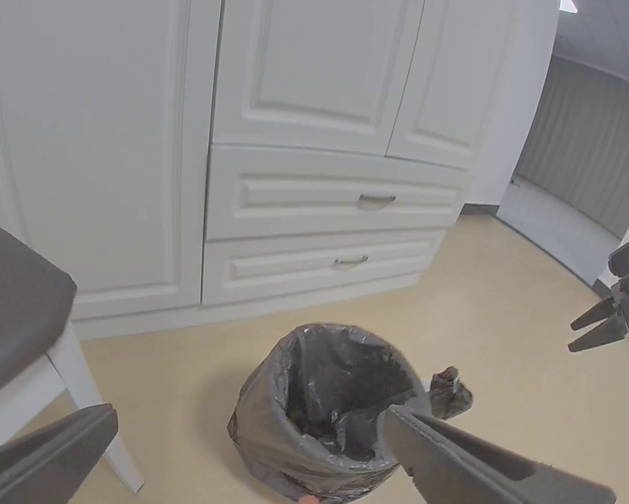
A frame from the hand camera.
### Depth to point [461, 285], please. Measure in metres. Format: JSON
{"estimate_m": 1.227}

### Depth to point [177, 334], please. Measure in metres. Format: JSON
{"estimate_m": 0.641}

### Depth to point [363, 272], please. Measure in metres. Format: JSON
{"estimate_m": 0.874}

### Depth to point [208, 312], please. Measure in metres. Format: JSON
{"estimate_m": 0.671}

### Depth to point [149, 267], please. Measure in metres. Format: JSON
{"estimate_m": 0.516}

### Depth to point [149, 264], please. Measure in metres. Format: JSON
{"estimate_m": 0.512}

